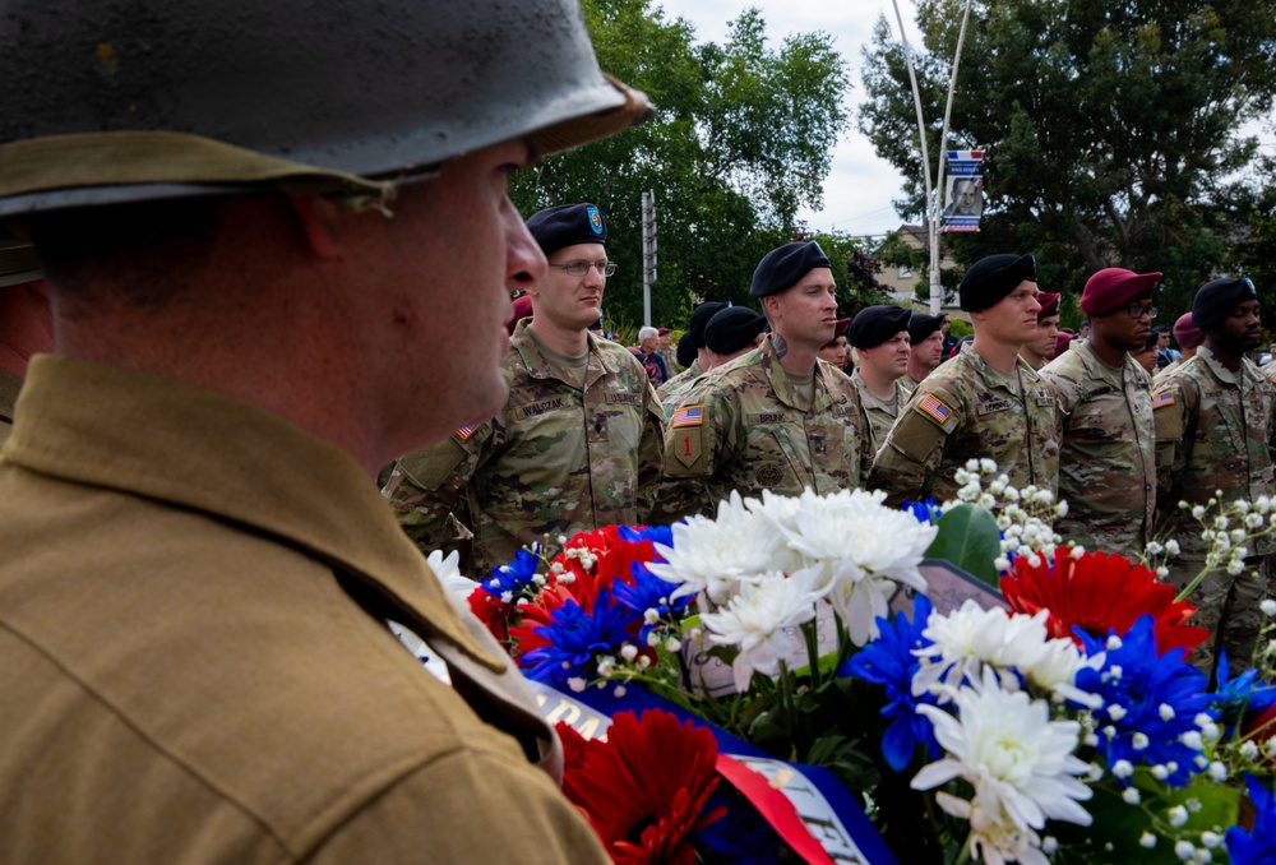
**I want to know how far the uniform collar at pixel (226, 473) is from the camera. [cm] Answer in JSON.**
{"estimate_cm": 69.0}

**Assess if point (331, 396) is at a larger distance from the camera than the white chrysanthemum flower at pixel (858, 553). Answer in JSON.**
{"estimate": false}

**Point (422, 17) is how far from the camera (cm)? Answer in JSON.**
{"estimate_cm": 72.1}

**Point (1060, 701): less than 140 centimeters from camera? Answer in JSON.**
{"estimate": true}

